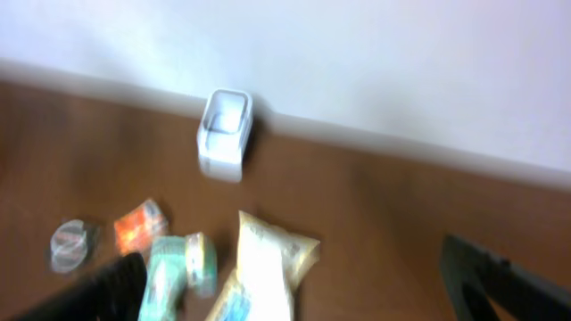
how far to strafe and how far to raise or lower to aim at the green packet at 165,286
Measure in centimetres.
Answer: Shift it 17.4 cm left and 27.4 cm down.
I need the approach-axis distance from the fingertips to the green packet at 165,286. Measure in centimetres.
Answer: 23.3 cm.
